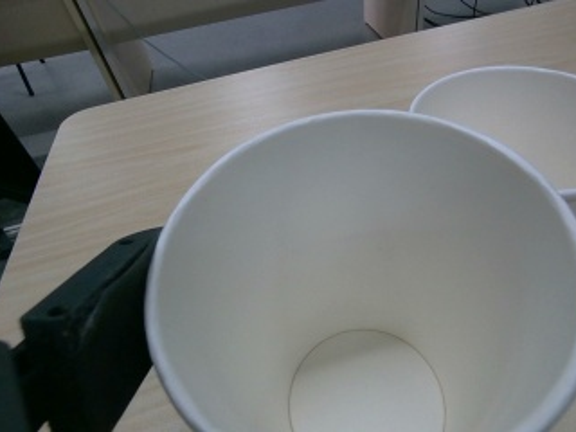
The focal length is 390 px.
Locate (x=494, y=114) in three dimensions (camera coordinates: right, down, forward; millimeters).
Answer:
(86, -43, 157)

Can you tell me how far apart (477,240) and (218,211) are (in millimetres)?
60

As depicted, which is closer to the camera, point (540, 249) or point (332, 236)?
point (540, 249)

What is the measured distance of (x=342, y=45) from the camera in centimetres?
190.3

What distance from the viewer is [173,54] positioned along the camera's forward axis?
2.080m

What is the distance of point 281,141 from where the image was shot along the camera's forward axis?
9.4 centimetres

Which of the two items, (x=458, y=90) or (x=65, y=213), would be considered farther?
(x=65, y=213)

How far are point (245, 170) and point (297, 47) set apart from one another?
2033 millimetres

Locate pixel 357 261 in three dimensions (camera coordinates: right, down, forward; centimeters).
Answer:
(2.3, 1.5, 12.8)

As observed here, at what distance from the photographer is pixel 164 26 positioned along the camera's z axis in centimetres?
142.7

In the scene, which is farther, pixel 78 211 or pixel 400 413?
pixel 78 211

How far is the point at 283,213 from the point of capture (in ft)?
0.340

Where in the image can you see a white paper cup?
(373,297)

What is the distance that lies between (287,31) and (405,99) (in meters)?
2.021

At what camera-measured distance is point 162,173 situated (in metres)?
0.288

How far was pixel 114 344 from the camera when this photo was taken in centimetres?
6.9

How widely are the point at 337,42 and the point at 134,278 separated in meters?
2.078

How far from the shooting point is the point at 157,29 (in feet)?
4.717
